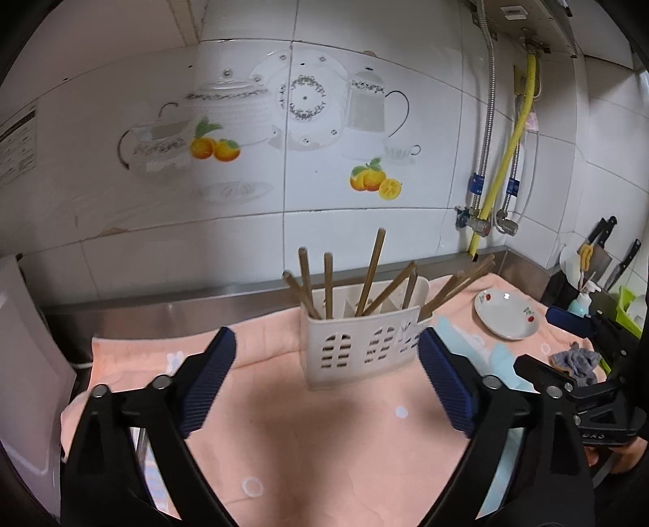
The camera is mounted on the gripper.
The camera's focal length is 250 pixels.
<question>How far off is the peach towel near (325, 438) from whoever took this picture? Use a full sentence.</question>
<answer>The estimated depth of the peach towel near (325, 438) from the camera is 26.5 centimetres.</answer>
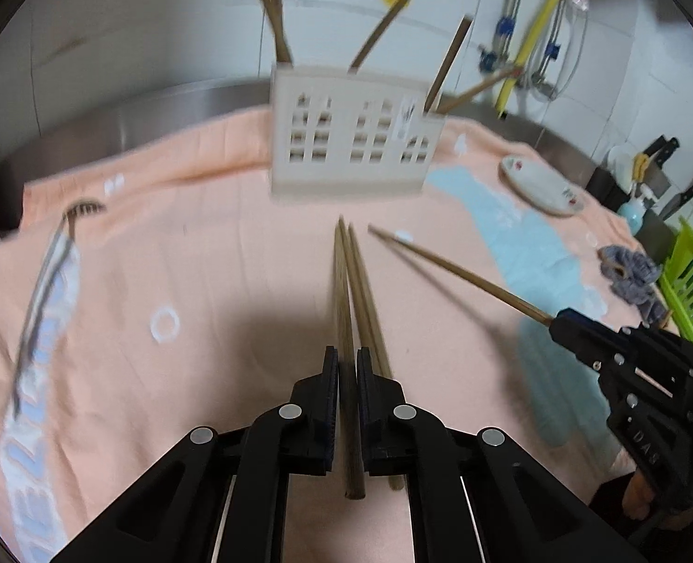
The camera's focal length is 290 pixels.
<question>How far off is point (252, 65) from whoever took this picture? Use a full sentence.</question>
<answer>The estimated depth of point (252, 65) from the camera is 27.3 centimetres.</answer>
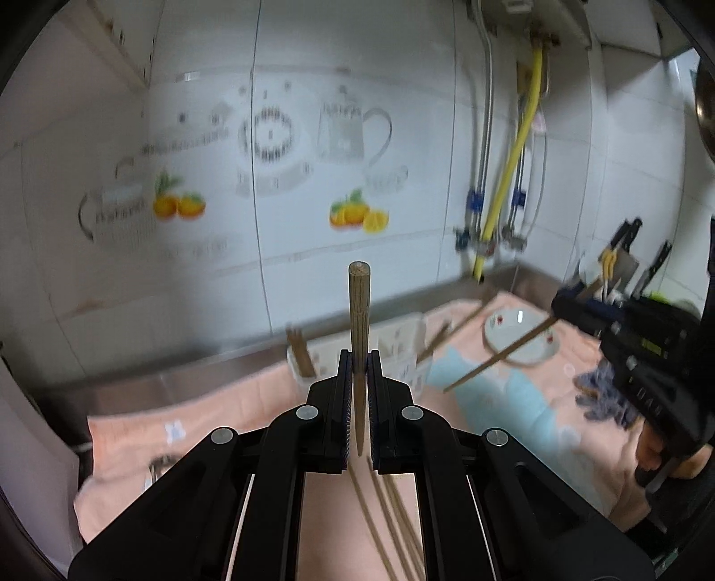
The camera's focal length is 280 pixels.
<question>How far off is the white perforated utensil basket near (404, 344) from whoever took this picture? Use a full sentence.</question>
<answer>The estimated depth of the white perforated utensil basket near (404, 344) from the camera is 40.6 centimetres.</answer>
